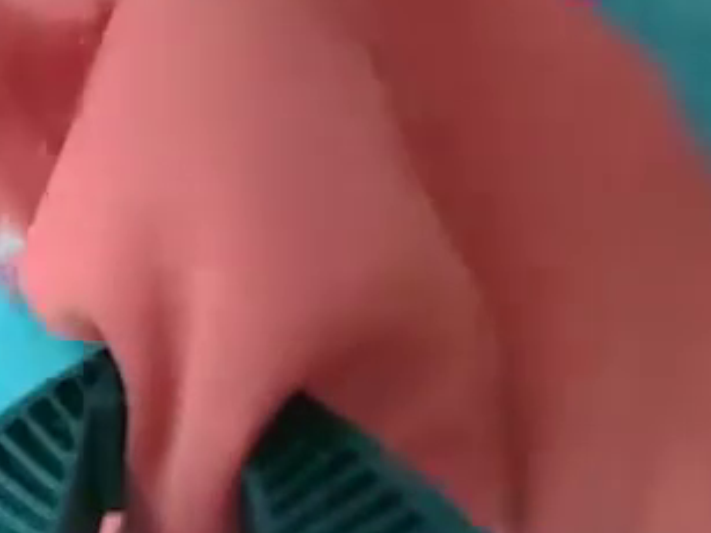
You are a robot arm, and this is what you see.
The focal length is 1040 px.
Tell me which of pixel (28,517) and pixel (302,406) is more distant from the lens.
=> pixel (302,406)
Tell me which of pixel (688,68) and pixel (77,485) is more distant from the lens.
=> pixel (688,68)
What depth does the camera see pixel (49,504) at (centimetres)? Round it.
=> 10
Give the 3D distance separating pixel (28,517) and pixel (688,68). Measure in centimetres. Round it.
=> 21
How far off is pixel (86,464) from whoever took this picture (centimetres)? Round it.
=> 11
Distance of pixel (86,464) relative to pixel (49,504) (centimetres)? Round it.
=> 1
